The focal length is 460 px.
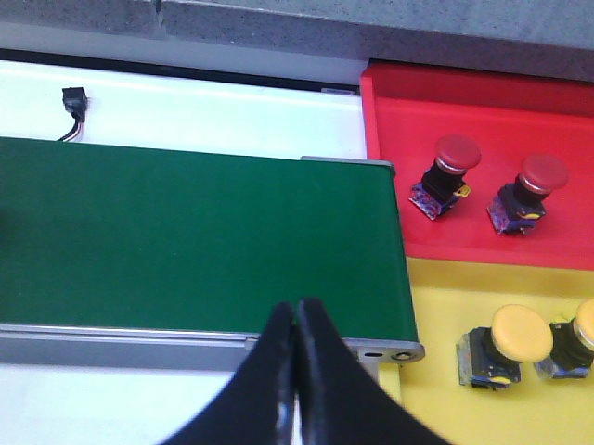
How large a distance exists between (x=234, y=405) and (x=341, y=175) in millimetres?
304

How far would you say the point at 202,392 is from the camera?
12.80 inches

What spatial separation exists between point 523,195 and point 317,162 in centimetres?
17.8

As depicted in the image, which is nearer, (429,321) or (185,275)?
(185,275)

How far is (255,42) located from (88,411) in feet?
1.19

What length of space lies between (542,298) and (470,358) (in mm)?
109

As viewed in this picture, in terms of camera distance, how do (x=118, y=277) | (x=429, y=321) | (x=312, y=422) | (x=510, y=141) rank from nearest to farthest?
1. (x=312, y=422)
2. (x=118, y=277)
3. (x=429, y=321)
4. (x=510, y=141)

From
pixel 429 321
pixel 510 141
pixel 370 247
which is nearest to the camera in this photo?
pixel 370 247

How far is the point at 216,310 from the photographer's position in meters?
0.29

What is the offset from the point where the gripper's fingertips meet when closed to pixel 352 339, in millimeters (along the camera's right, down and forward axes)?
(33, 48, 170)

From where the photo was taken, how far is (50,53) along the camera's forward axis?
0.51 meters

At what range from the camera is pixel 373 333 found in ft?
0.95

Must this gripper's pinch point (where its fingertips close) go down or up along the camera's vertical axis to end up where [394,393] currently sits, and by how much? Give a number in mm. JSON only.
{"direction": "down", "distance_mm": 89}

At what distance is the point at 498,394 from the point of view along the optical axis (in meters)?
0.34

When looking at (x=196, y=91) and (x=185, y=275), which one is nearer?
(x=185, y=275)

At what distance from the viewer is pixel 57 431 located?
0.30 m

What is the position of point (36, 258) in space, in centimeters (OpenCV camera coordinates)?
(-16.6, 3.0, 29.7)

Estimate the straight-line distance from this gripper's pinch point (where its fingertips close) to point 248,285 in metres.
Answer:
0.19

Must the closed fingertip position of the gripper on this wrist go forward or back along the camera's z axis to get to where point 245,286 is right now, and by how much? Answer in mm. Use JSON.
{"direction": "forward", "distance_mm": 184}

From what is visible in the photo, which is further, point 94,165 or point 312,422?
point 94,165

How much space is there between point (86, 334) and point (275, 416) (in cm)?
24.7

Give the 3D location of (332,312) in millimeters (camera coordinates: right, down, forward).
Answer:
(25, 65, 296)

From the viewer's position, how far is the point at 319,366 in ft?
0.27

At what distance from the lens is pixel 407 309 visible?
30.3 centimetres

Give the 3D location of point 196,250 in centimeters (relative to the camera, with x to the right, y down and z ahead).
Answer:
(-6.7, 2.7, 31.2)

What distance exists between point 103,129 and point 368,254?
1.002 ft

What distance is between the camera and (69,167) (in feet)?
1.12
